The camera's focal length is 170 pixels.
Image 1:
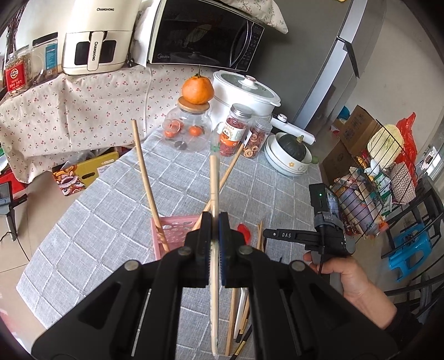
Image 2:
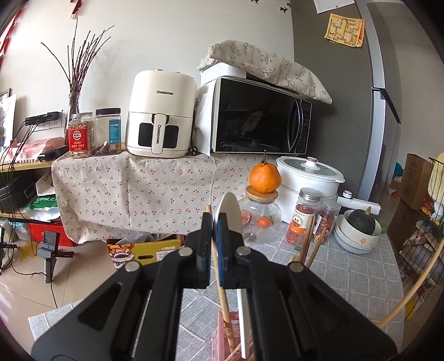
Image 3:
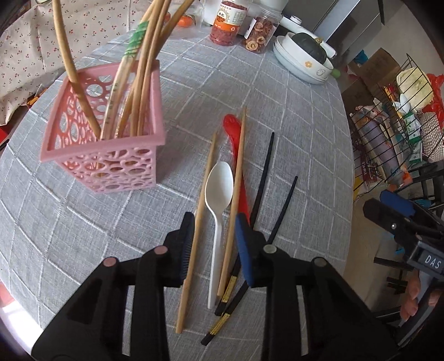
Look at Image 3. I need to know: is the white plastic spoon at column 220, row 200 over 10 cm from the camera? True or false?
True.

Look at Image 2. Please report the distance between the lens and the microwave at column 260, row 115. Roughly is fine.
56 cm.

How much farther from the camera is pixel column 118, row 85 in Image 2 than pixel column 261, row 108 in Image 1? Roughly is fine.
16 cm.

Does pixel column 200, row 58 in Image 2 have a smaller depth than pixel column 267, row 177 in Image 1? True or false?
False.

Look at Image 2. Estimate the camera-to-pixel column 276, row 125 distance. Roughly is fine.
60 cm.

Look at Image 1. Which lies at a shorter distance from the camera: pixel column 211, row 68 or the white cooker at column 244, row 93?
The white cooker at column 244, row 93.

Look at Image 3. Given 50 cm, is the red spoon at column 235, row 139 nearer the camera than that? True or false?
True.

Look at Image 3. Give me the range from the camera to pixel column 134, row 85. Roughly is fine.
10 cm.

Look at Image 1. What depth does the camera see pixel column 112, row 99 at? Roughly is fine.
45 cm.

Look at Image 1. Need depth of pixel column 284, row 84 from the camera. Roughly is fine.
70 cm.

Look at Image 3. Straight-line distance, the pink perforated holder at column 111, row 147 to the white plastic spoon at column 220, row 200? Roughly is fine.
13 cm.

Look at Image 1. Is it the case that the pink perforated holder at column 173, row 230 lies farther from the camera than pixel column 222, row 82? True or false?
False.

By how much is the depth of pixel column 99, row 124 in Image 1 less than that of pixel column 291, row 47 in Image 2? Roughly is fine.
36 cm.

